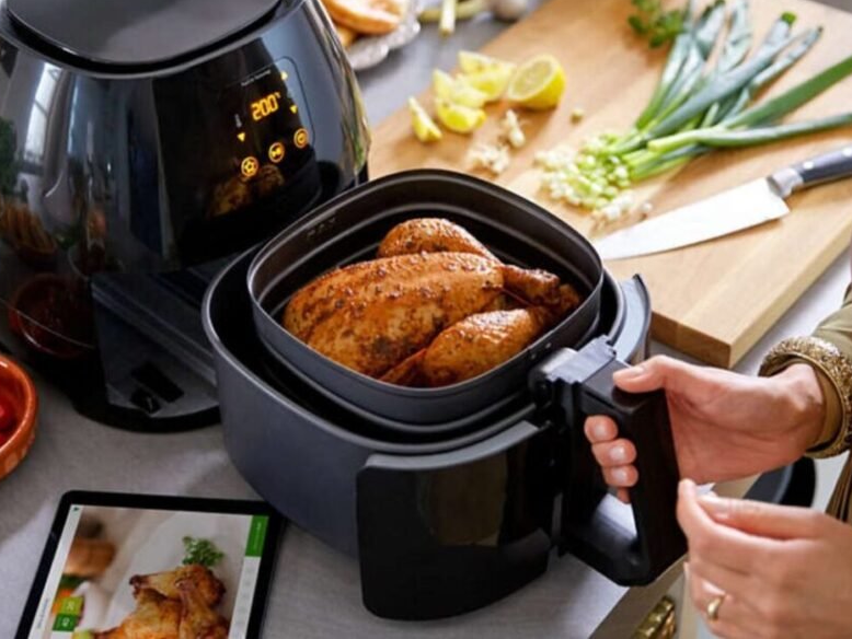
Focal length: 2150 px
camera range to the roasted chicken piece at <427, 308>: 4.5 feet
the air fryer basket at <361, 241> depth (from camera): 4.8 feet
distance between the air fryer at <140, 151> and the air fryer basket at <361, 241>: 0.6 feet
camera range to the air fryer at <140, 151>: 4.5 feet
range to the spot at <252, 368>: 4.5 feet
